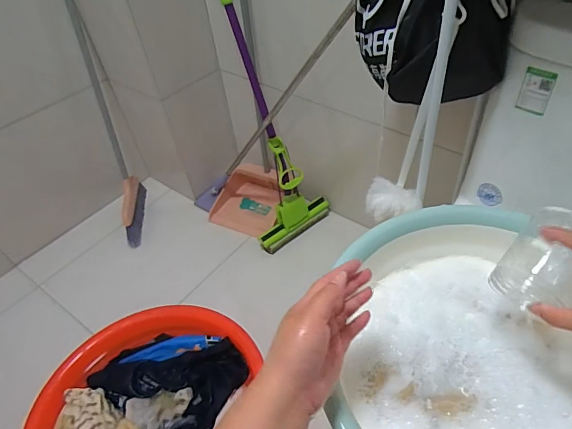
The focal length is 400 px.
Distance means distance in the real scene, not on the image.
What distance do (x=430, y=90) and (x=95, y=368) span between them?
896 millimetres

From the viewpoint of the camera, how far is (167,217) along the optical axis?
4.849 feet

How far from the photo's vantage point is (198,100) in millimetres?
1393

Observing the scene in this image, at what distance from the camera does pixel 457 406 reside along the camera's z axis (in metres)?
0.433

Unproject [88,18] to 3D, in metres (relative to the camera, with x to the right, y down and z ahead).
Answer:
(-0.592, -0.590, 1.305)

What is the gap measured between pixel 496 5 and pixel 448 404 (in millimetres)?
553

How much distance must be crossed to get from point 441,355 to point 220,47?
122.6 cm

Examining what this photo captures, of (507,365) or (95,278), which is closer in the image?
(507,365)

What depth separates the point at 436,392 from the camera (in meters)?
0.453

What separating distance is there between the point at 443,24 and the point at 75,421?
974 millimetres

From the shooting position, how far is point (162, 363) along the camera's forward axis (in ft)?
2.933

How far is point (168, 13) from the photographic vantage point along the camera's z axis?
1.210 meters

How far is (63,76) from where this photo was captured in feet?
4.570

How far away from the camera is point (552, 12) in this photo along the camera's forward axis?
589 millimetres

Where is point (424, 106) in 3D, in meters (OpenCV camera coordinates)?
(0.226, -0.174, 0.641)

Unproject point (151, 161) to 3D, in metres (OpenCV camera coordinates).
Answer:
(-0.492, -0.190, 1.548)

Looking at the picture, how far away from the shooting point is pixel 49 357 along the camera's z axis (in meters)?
1.218

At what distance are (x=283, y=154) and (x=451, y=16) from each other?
0.714 m

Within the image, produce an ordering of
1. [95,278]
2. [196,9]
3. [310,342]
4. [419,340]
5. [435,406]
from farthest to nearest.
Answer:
[95,278] → [196,9] → [419,340] → [435,406] → [310,342]

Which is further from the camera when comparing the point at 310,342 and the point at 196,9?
the point at 196,9

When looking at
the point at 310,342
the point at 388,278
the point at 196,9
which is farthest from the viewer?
the point at 196,9

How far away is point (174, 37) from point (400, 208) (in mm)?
908

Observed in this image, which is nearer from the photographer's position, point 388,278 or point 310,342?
point 310,342
